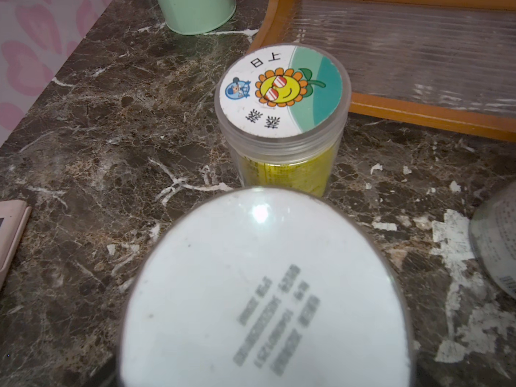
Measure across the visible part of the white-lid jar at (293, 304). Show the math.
Actual size: about 7.6 cm
Edge pixels: (127, 304), (405, 304)
Apparent size = 405 - 127 = 278 px
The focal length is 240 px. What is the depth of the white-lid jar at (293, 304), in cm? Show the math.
Depth = focal length * actual size / apparent size = 240 * 7.6 / 278 = 6.6 cm
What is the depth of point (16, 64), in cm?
33.4
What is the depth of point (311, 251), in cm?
7.1
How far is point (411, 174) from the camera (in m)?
0.208
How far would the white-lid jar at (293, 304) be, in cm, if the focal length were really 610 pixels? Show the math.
Depth = focal length * actual size / apparent size = 610 * 7.6 / 278 = 16.7 cm
